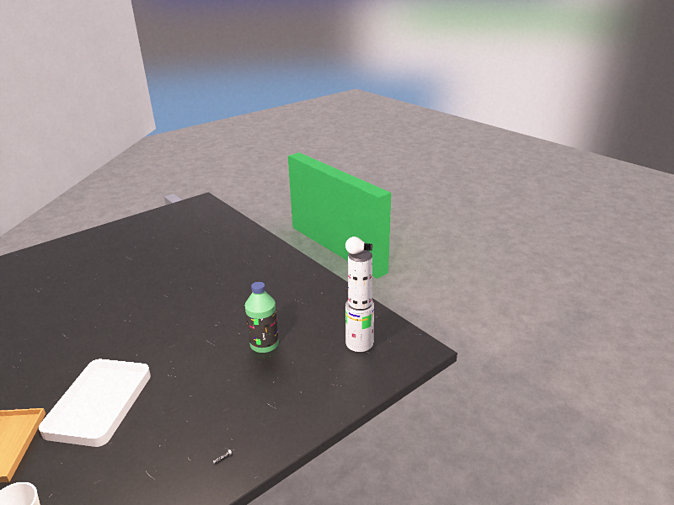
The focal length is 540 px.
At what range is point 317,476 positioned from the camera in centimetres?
196.1

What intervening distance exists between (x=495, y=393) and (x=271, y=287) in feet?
4.175

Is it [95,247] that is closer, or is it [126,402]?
[126,402]

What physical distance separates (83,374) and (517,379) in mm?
1822

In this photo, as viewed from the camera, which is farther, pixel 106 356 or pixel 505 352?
pixel 505 352

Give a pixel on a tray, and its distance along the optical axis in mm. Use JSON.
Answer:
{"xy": [95, 403], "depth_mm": 1142}

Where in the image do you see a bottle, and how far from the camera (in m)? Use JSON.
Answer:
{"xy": [261, 320], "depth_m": 1.227}

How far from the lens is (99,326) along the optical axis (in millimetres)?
1372

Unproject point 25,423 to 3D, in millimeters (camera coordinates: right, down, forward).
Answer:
(-636, 350, 1097)

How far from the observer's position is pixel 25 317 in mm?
1412

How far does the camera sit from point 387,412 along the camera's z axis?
2.216 m

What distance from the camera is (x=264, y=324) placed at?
123.5 centimetres

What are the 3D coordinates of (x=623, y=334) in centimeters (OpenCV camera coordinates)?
(139.8, 40.0, 261.6)

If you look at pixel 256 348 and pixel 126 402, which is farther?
pixel 256 348

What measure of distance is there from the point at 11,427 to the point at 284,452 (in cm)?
56.5

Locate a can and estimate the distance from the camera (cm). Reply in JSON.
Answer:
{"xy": [360, 279], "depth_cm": 116.6}

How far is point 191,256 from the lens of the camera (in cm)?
166.8

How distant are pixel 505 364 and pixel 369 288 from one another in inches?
59.18

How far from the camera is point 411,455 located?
203.2 cm

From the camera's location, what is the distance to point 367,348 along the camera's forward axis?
4.153 ft
